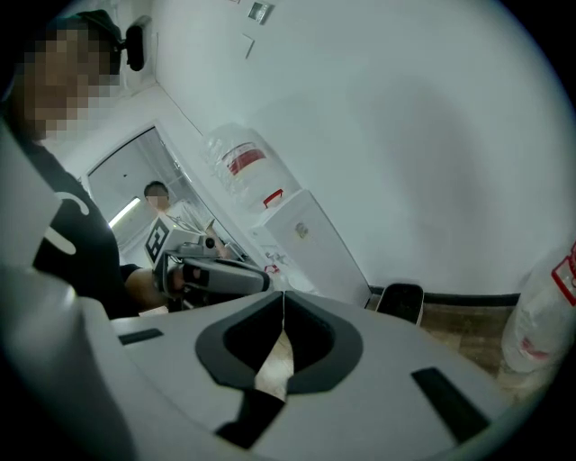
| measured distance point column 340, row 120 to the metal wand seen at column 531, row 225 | Can't see any metal wand |
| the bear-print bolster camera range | Not in the image |
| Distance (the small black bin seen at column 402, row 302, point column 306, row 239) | 59.9 centimetres |
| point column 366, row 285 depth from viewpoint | 79.7 centimetres |
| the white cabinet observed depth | 61.1 centimetres |
